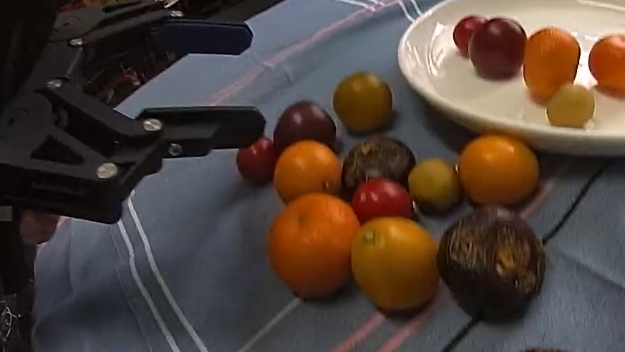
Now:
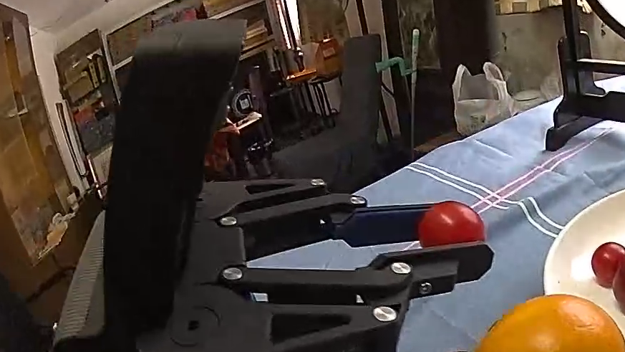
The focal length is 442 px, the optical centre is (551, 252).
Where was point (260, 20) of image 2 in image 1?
out of view
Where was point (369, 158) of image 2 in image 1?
hidden
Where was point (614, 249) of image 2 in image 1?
[475, 20]
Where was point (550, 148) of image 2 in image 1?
out of view
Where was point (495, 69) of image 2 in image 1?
out of view
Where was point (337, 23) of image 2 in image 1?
out of view
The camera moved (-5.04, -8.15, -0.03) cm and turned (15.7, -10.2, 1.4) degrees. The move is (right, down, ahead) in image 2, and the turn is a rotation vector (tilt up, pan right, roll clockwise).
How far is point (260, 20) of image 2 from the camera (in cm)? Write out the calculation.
In image 1: out of view, so can't triangulate
Depth ≈ 341.6 cm
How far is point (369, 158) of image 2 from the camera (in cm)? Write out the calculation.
In image 1: hidden, so can't triangulate
Depth ≈ 192.1 cm
